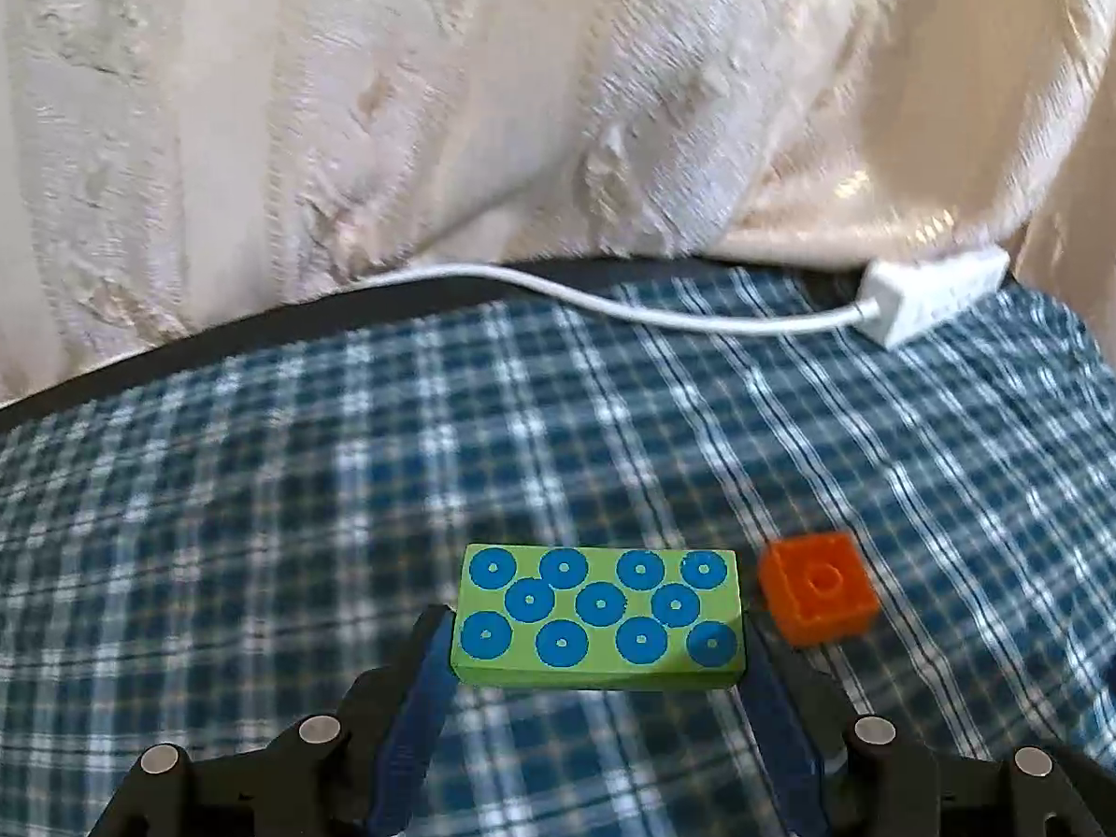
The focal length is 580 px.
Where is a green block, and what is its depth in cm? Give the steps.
Pixel: (543, 615)
Edge pixels: (457, 614), (741, 622)
Span in the image = √((741 − 457)² + (622 − 614)²) = 284 px
True span ≈ 5.8 cm
Distance from the camera = focal length × true span ÷ span in the image = 580 × 5.8 ÷ 284 = 11.8 cm
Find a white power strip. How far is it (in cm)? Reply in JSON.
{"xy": [917, 298], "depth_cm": 28.5}
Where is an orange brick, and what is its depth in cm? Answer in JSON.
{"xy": [818, 589], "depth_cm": 17.4}
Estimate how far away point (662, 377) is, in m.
0.276
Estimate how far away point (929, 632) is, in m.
0.183
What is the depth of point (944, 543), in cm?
21.2
